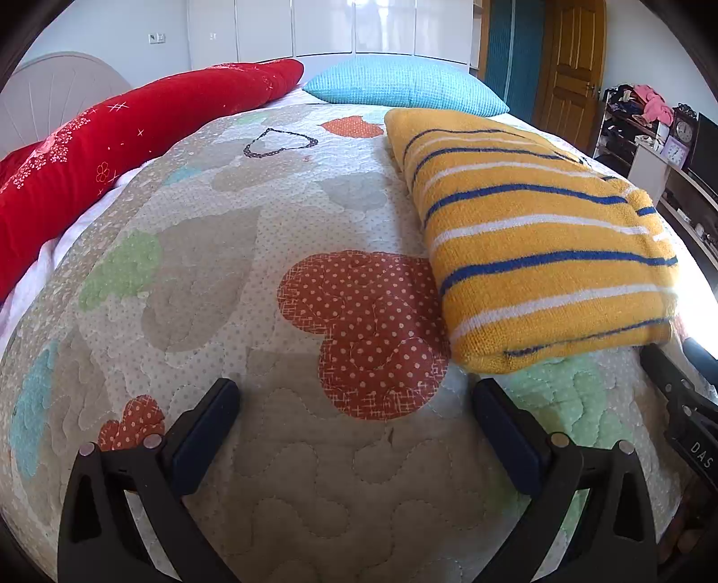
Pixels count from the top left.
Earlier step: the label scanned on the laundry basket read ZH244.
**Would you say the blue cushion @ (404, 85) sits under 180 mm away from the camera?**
no

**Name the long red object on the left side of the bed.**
It is a long red pillow or bolster with a white floral pattern.

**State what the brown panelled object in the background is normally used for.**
Closing off a doorway

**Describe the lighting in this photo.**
The scene is evenly and fairly brightly lit, with dark shading in the corners of the frame.

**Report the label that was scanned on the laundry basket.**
The laundry basket's label read ZH244.

